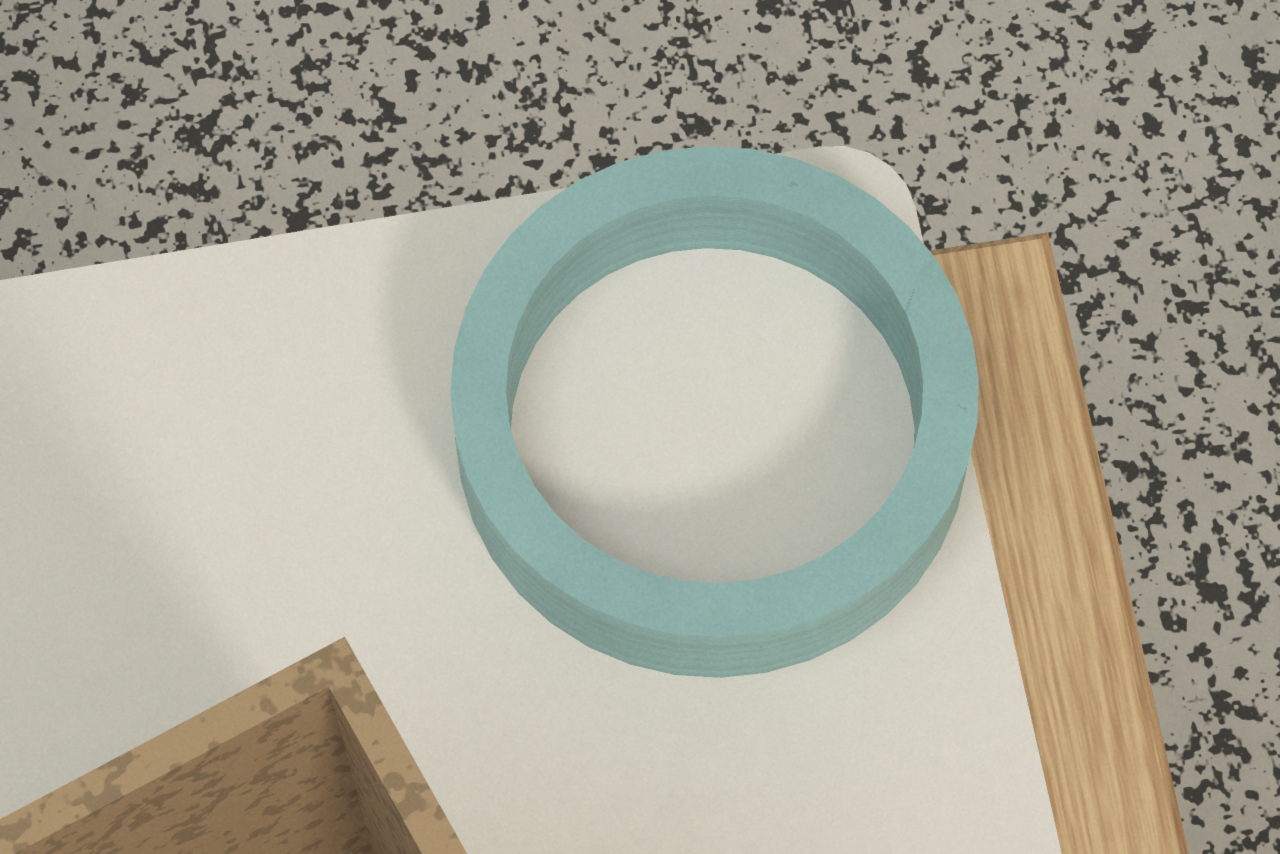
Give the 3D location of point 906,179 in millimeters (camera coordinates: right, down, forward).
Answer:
(123, -114, 1729)

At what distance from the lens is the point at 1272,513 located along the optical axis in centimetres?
166.9

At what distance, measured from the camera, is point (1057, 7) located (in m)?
1.76

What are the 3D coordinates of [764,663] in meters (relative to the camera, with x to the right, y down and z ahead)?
(0.023, 0.043, 0.681)

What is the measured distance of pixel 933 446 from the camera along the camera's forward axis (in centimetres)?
67.7

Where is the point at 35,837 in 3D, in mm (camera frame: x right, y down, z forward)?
(-81, 55, 500)

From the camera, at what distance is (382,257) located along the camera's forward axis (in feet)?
2.35

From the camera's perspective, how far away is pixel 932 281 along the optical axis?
0.69 metres

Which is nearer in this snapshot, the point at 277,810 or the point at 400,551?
the point at 277,810

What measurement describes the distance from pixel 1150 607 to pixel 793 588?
100.7cm

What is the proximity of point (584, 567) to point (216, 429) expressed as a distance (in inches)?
3.23

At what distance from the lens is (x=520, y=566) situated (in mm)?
675

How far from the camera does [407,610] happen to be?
69.1 cm

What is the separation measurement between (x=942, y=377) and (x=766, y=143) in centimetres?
106.1

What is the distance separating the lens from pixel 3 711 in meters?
0.68

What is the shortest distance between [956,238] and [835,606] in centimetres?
106.5

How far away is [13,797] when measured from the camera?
2.224 ft

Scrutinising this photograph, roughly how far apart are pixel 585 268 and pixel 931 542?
8.5cm

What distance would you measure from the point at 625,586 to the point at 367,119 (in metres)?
1.09

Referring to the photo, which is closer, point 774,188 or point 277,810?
point 277,810

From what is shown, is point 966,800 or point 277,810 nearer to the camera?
point 277,810
